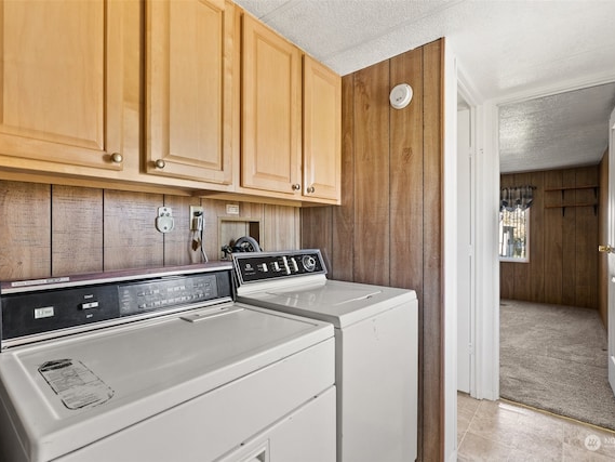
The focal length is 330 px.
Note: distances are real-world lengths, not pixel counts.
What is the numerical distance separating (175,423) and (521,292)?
21.7 ft

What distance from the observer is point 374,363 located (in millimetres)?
1293

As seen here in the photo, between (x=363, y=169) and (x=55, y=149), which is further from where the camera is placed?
(x=363, y=169)

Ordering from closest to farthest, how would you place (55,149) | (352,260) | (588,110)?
(55,149) < (352,260) < (588,110)

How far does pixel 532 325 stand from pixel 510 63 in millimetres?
3689

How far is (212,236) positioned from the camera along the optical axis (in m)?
1.68

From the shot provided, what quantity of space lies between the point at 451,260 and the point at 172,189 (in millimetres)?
1378

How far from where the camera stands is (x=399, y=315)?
4.83 ft

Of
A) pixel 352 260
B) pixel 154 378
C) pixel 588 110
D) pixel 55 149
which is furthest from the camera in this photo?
pixel 588 110

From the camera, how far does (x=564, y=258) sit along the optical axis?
214 inches

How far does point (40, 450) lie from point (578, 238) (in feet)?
22.5

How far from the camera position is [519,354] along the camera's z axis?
3237 millimetres

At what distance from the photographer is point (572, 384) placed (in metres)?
2.54

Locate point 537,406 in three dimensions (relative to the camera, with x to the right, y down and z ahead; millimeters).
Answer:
(1616, 1228, 2268)

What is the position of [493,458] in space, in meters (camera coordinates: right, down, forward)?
(1.03, 1.25, 1.79)

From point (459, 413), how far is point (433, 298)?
1.17 meters

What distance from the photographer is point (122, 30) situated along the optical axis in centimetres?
106

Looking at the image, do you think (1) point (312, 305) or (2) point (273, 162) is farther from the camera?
(2) point (273, 162)

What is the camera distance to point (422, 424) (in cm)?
167

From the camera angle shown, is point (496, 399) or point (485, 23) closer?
point (485, 23)

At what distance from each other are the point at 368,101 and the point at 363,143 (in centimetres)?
24

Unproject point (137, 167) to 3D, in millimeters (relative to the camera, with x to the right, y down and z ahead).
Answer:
(-554, -209, 1105)

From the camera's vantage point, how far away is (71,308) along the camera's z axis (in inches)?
41.3
